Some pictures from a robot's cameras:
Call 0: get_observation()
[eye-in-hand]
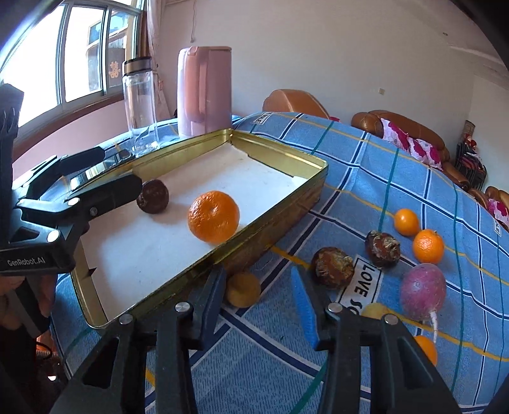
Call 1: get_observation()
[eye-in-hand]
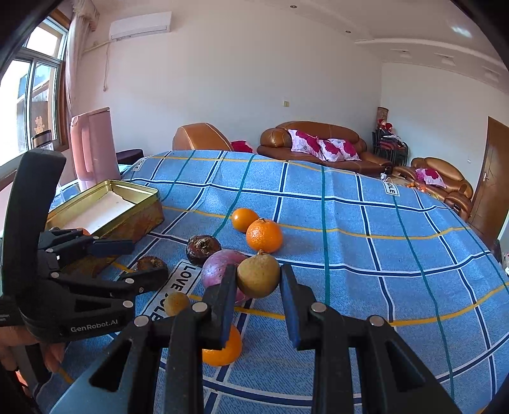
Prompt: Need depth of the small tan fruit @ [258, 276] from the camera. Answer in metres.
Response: 0.105 metres

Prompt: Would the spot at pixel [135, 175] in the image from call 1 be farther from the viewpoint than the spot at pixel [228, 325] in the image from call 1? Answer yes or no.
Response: yes

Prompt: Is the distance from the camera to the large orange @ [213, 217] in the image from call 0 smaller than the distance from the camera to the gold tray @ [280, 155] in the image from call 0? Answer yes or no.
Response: yes

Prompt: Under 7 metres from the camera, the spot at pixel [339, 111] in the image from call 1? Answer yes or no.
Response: yes

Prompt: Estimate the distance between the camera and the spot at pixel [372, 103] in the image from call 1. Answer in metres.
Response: 3.094 metres

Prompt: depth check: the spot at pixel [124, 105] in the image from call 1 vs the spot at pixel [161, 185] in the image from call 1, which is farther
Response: the spot at pixel [124, 105] in the image from call 1

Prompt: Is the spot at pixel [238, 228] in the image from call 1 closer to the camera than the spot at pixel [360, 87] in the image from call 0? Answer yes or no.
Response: yes

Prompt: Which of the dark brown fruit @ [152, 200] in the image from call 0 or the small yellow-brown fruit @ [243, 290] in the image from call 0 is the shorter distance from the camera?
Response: the small yellow-brown fruit

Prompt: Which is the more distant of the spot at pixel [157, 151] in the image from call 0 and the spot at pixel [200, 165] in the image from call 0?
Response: the spot at pixel [200, 165] in the image from call 0

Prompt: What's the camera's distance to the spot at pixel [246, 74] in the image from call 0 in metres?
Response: 1.879 metres

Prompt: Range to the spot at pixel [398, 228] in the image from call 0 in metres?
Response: 0.211 metres

